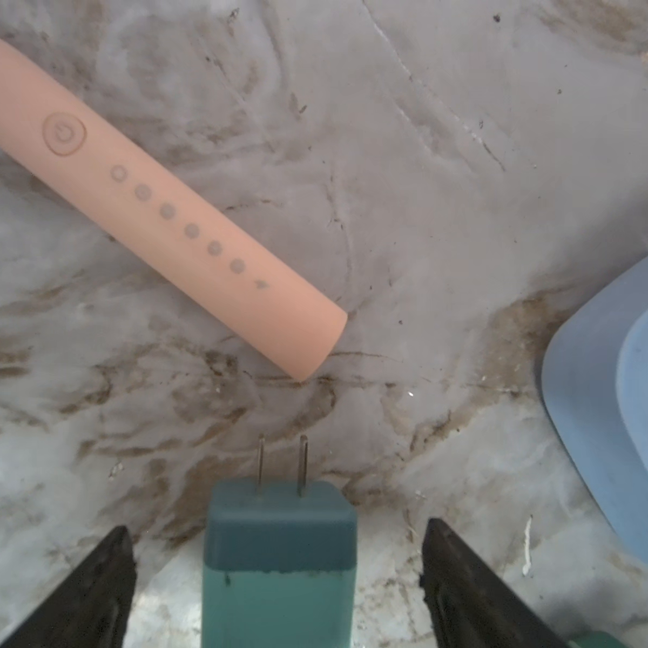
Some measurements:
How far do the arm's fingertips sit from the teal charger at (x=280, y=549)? About 0.3 centimetres straight-line.
